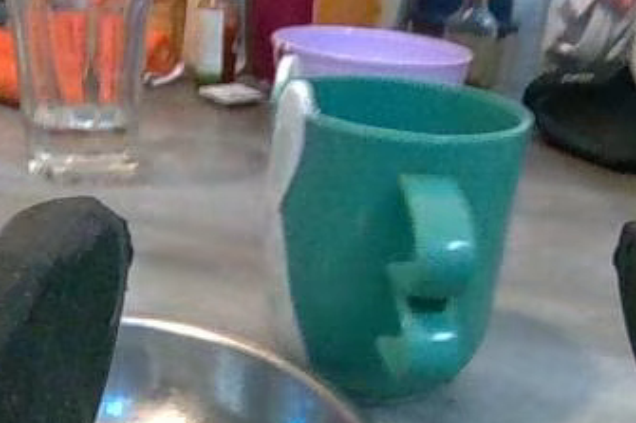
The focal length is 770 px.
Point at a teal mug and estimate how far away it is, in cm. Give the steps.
Location: (393, 173)
Edge pixels: (272, 225), (500, 254)
Span in pixels = sqrt((500 - 272)^2 + (254 - 225)^2) = 230 px
True span ≈ 6.8 cm
Distance from the camera = focal length * true span / span in pixels = 770 * 6.8 / 230 = 22.8 cm
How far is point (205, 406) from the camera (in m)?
0.203
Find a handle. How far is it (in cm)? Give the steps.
Location: (431, 281)
Edge pixels: (417, 378), (440, 177)
Span in pixels = sqrt((440 - 417)^2 + (378 - 177)^2) = 202 px
True span ≈ 5.3 cm
Distance from the camera = focal length * true span / span in pixels = 770 * 5.3 / 202 = 20.2 cm
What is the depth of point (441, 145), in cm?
20.6
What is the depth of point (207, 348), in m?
0.214
